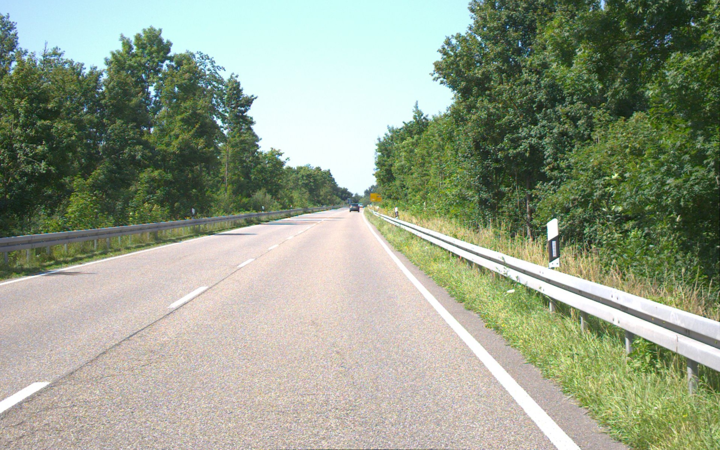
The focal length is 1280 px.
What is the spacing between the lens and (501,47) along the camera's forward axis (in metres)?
43.4

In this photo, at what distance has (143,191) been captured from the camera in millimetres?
71903

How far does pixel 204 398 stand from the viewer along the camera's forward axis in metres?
10.2

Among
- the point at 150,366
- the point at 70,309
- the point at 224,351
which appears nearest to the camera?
the point at 150,366

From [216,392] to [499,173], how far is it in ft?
130

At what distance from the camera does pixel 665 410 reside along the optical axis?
7.96 m

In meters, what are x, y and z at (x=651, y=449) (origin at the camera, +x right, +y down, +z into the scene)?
(1.72, 1.33, 7.52)

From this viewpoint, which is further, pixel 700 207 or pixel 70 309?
pixel 700 207

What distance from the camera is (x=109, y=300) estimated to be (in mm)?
20069

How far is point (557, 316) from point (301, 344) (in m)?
2.99

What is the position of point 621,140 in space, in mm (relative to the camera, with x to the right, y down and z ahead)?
(7222, -2160, 35086)

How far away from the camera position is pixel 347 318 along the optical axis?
56.2 ft

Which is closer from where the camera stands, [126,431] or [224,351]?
[126,431]

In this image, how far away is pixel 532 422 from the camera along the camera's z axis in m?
9.14

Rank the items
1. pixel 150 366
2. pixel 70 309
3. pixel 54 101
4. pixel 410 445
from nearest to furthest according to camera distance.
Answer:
pixel 410 445 → pixel 150 366 → pixel 70 309 → pixel 54 101

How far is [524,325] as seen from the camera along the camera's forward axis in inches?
549

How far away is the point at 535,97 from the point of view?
44.1 m

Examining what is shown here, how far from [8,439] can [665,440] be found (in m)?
4.15

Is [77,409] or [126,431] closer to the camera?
[126,431]

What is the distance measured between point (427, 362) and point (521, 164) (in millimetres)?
33542

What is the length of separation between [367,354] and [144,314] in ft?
18.0

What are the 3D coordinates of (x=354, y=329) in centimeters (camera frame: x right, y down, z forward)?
(-3, 132, 1560)

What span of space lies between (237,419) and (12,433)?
5.07ft
